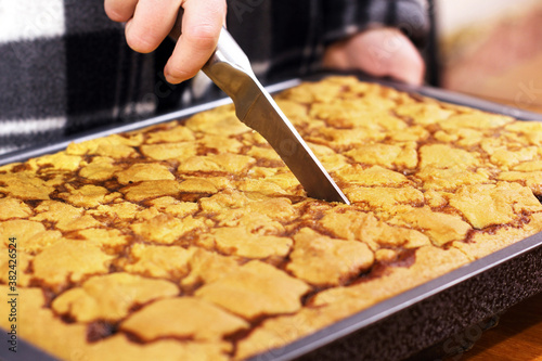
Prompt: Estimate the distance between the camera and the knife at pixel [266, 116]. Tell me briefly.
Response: About 59 cm.

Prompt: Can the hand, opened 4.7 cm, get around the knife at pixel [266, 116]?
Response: yes

